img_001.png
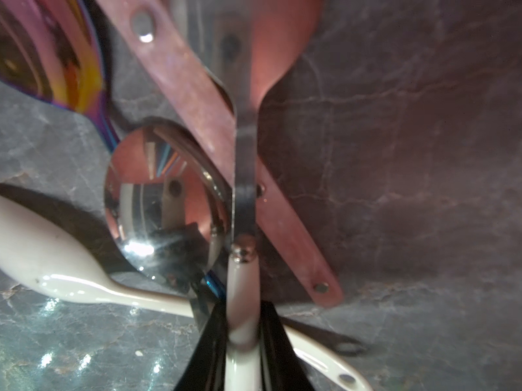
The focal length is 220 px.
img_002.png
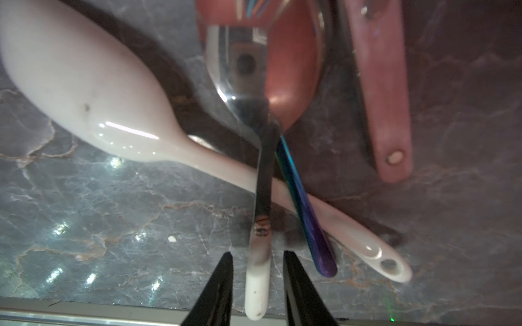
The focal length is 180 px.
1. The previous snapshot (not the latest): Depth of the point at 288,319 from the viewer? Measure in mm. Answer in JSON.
{"answer_mm": 107}
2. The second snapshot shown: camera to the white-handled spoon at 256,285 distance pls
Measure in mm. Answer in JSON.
{"answer_mm": 101}
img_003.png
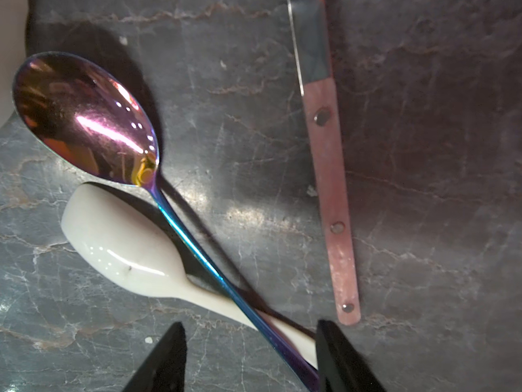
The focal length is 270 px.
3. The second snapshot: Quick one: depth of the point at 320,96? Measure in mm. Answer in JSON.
{"answer_mm": 66}
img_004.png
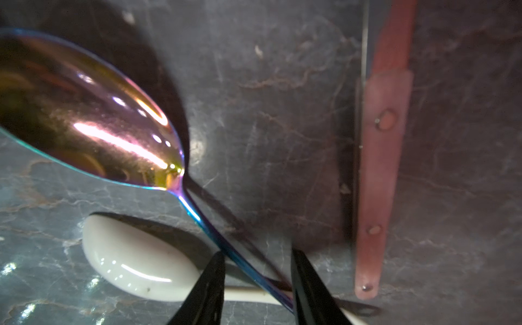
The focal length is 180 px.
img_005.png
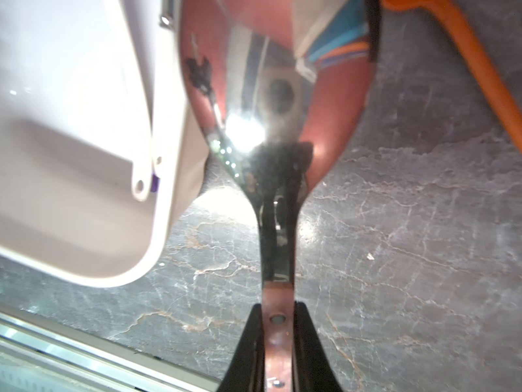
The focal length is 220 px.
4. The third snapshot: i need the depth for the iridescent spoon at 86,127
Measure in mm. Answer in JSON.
{"answer_mm": 105}
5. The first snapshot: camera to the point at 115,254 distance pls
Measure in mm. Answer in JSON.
{"answer_mm": 92}
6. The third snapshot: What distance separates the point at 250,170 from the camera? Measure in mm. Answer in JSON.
{"answer_mm": 122}
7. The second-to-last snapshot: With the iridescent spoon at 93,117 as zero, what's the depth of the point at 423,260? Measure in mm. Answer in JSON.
{"answer_mm": 44}
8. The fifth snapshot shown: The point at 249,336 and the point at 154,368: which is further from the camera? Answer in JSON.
{"answer": "point at 154,368"}
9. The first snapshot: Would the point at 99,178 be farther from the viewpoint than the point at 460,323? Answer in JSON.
{"answer": false}
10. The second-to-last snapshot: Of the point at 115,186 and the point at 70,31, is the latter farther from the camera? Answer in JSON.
{"answer": false}
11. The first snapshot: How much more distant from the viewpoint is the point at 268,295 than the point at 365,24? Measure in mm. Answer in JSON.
{"answer_mm": 42}
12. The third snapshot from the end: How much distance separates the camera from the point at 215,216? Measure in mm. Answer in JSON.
{"answer_mm": 130}
